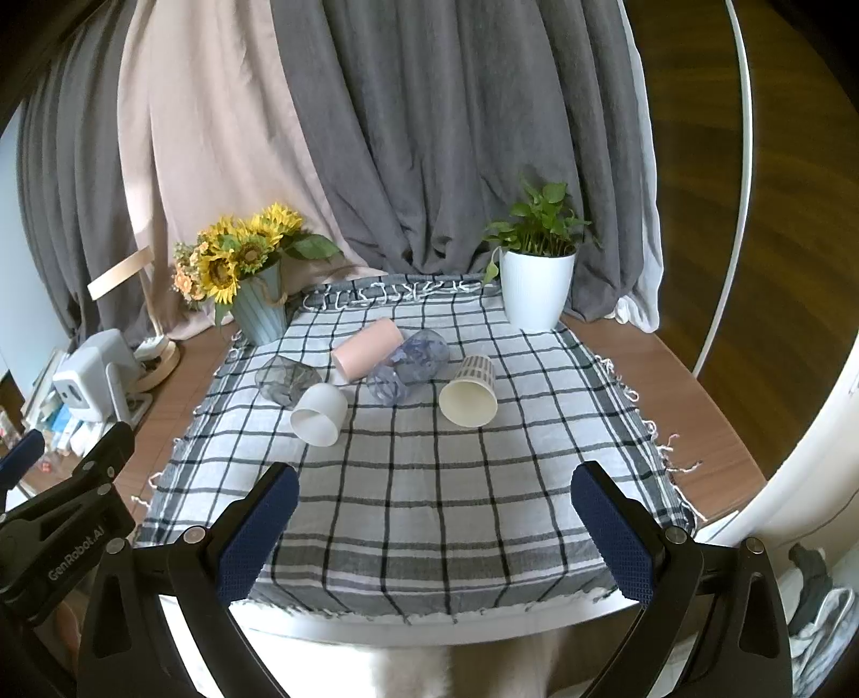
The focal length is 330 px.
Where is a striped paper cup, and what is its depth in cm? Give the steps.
Position in the image: (470, 399)
Opposite edges: (439, 395), (494, 389)
Apparent size = √((494 - 439)² + (395 - 389)²) = 55 px
Real size ≈ 7.1 cm
Distance = focal length · real size / apparent size = 330 · 7.1 / 55 = 42.6 cm
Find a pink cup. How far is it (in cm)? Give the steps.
Position in the image: (366, 349)
Opposite edges: (339, 369), (398, 328)
Apparent size = √((398 - 339)² + (369 - 328)²) = 72 px
Real size ≈ 11.1 cm
Distance = focal length · real size / apparent size = 330 · 11.1 / 72 = 50.9 cm
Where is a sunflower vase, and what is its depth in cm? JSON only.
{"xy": [261, 308], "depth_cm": 58.8}
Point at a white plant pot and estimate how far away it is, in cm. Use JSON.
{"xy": [537, 292], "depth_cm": 54.8}
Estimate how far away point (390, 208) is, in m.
0.621
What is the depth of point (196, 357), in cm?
63.8
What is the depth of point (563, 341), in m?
0.570
